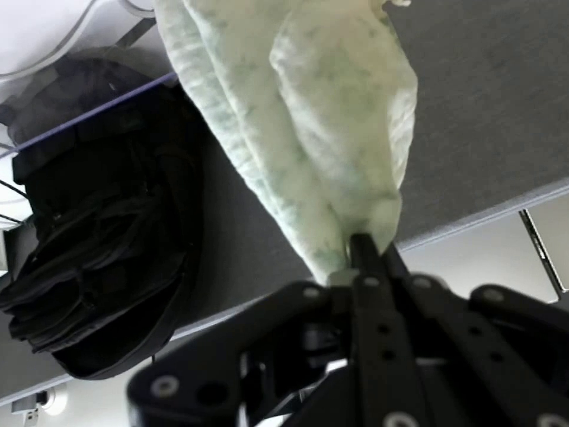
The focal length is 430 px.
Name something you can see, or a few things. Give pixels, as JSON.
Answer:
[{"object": "cloth", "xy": [298, 119]}]

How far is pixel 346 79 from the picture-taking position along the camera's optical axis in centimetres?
17.4

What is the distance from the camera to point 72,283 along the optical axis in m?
0.60

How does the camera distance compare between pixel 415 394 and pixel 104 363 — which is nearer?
pixel 415 394

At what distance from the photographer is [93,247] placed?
58.4 cm

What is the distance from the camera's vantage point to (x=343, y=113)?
0.17m

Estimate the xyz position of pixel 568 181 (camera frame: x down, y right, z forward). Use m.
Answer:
(-0.035, 0.311, 0.469)

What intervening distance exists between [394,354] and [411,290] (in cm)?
3.9

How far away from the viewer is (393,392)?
7.5 cm

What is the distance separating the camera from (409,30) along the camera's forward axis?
2.067ft

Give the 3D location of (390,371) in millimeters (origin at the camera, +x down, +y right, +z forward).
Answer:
(30, 20, 83)

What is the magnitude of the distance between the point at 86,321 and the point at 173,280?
0.12 m

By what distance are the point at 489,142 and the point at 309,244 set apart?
1.440ft

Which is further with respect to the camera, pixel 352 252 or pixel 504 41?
pixel 504 41

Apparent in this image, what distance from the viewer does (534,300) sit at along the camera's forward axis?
117 mm

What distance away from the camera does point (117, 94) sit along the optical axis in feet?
2.26

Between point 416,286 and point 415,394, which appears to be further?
point 416,286

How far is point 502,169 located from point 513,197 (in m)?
0.04
